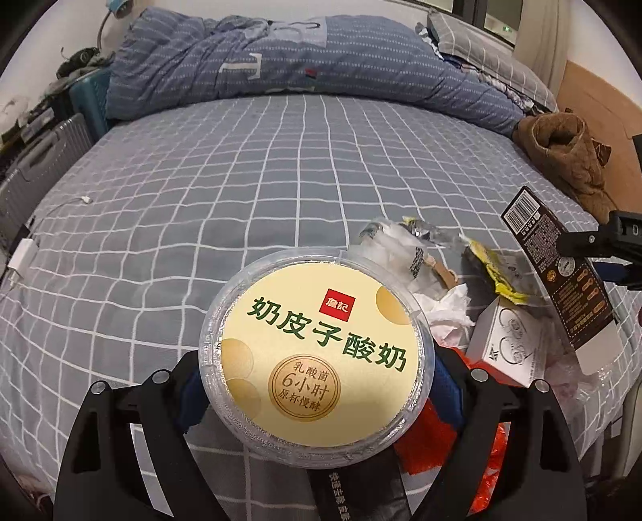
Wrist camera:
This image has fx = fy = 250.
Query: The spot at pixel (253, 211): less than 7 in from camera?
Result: no
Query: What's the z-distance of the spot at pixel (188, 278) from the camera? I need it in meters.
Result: Approximately 0.202 m.
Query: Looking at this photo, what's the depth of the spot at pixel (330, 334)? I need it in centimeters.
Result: The camera is 8.2 cm from the spot at pixel (330, 334).
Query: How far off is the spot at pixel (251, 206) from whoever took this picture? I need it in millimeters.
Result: The depth is 267 mm.
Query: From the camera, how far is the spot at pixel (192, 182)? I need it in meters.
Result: The spot at pixel (192, 182) sits about 0.301 m away.
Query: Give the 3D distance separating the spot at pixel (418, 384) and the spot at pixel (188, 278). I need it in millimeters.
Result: Somewhere around 202 mm.
